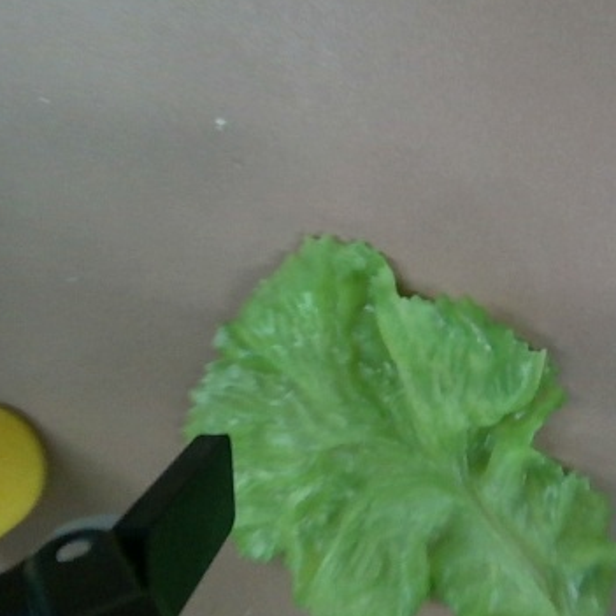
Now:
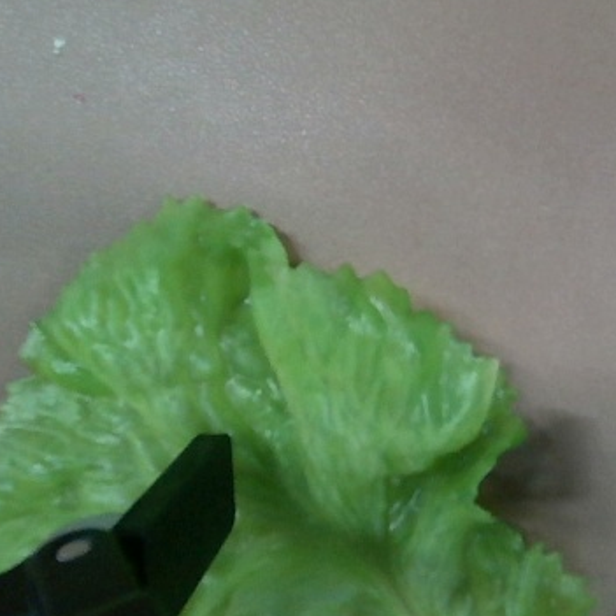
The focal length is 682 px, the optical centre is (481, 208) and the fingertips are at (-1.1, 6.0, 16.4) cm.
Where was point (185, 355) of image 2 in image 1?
[330, 349]
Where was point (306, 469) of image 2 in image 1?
[414, 423]
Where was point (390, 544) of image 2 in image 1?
[472, 470]
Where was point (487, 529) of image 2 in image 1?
[538, 462]
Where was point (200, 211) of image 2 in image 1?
[332, 246]
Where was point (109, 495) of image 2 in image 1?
[284, 439]
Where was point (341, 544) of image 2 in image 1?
[439, 471]
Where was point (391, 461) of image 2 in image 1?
[473, 419]
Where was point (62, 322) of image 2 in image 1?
[249, 329]
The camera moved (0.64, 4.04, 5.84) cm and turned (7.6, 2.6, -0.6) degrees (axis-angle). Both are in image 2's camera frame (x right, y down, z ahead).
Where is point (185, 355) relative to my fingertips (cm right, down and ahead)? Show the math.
In image 1: (330, 349)
Lens distortion: small
With the camera's turn undone = (330, 349) rotated by (-7.6, -2.6, 0.6) degrees = (289, 447)
Disparity in x = 289 − 185 = 104 px
Pixels from centre = 289 − 481 = -192 px
Depth = (focal length × move right − pixels from centre × move ahead) / disparity = (682 × 0.64 − (-192) × 5.84) / 104 = (436.48 − (-1121.28)) / 104 = 1557.76 / 104 = 15.0 cm
Right of the camera = (x − centre x) × depth / focal length = (185 − 481) × 15.0 / 682 = -6.5 cm
Down from the camera = (y − centre y) × depth / focal length = (355 − 208) × 15.0 / 682 = 3.2 cm
From the fingertips = (right, down, depth) − fingertips = (-6.5, 3.2, 15.0) − (-1.1, 6.0, 16.4) = (-5.4, -2.8, -1.4) cm
Is that point where the fingertips would close? no
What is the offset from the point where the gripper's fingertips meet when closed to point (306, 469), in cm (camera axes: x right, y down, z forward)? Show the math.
In image 1: (414, 423)
Lens distortion: small
With the camera's turn undone = (414, 423) rotated by (-7.6, -2.6, 0.6) degrees = (375, 528)
Disparity in x = 375 − 306 = 69 px
Pixels from centre = 375 − 481 = -106 px
Depth = (focal length × move right − pixels from centre × move ahead) / disparity = (682 × 0.64 − (-106) × 5.84) / 69 = (436.48 − (-619.04)) / 69 = 1055.52 / 69 = 15.3 cm
Right of the camera = (x − centre x) × depth / focal length = (306 − 481) × 15.3 / 682 = -3.9 cm
Down from the camera = (y − centre y) × depth / focal length = (469 − 208) × 15.3 / 682 = 5.9 cm
From the fingertips = (right, down, depth) − fingertips = (-3.9, 5.9, 15.3) − (-1.1, 6.0, 16.4) = (-2.8, -0.1, -1.1) cm
Is that point where the fingertips would close? maybe
